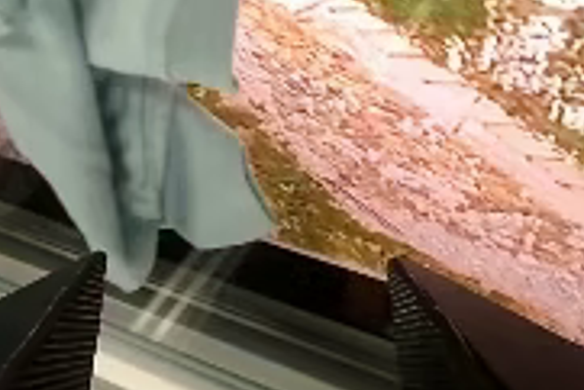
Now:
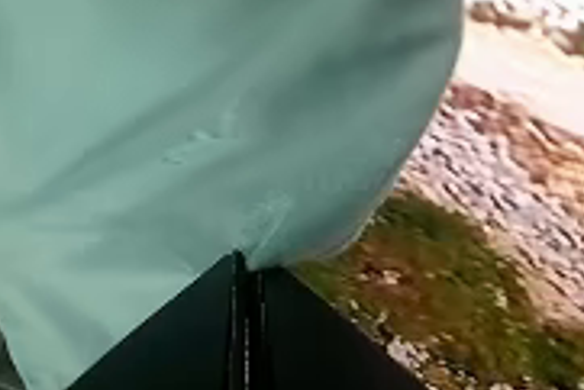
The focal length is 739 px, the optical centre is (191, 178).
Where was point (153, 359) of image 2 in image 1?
on the gripper
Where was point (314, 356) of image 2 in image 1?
on the gripper
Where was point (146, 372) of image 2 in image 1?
on the gripper
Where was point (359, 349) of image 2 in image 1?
on the gripper
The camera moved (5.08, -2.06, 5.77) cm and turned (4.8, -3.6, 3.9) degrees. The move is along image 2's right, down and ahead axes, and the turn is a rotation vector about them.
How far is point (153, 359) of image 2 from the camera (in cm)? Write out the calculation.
Same point in image 1: it moves with the camera, so can't triangulate
Depth ≈ 11.6 cm
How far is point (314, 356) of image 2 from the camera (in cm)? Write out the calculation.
Same point in image 1: it moves with the camera, so can't triangulate
Depth ≈ 11.9 cm
